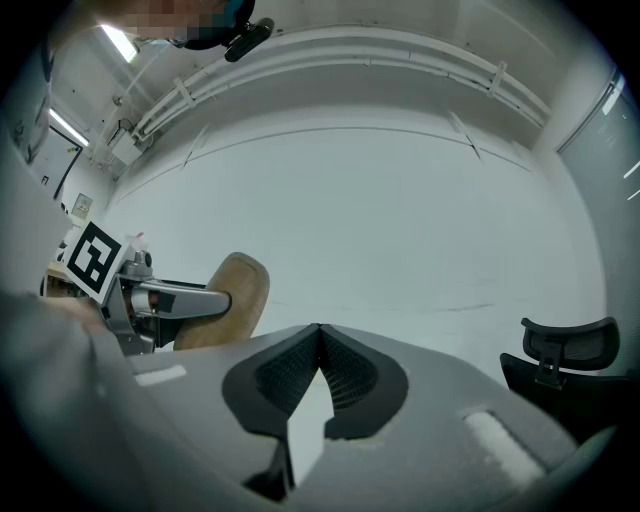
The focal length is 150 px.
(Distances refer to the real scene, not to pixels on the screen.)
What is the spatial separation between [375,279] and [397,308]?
0.449ft

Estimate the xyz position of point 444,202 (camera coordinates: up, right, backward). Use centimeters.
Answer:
(24.3, 59.2, -58.2)

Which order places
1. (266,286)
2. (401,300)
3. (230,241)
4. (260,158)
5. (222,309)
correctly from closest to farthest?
(222,309)
(266,286)
(401,300)
(230,241)
(260,158)

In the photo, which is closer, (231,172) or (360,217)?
(360,217)

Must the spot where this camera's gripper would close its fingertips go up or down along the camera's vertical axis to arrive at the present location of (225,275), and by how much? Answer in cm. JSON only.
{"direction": "up", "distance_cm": 2.4}

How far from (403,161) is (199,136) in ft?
6.24

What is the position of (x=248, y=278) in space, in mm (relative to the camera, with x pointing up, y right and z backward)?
(-33, -94, -186)

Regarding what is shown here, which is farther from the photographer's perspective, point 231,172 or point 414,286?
point 231,172

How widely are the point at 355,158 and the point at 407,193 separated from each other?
32.7 cm

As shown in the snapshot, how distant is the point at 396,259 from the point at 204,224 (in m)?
1.01

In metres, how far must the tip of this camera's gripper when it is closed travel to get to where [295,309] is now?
0.49

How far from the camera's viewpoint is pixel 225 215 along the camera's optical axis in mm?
741

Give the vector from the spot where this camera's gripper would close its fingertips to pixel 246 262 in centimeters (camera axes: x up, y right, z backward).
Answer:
(4.0, -9.4, -8.9)

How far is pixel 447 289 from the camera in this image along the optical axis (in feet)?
1.60

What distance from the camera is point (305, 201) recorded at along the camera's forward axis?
0.68 m

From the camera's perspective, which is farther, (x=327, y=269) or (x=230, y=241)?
(x=230, y=241)

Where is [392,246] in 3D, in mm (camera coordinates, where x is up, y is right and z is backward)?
(27, 289, -570)

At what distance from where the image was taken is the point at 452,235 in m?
0.54

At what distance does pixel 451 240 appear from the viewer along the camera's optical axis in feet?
1.75

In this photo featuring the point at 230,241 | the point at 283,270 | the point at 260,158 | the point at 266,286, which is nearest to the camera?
the point at 266,286

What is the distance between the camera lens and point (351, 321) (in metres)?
0.52

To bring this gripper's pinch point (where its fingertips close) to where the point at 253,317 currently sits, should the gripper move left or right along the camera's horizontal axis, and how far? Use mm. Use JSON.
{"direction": "left", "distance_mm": 79}

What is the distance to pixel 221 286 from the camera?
6.80 inches

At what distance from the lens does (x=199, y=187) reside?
860mm

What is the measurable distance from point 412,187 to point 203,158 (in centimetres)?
154.6

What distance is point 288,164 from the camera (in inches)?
30.22

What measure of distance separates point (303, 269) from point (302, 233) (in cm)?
15.6
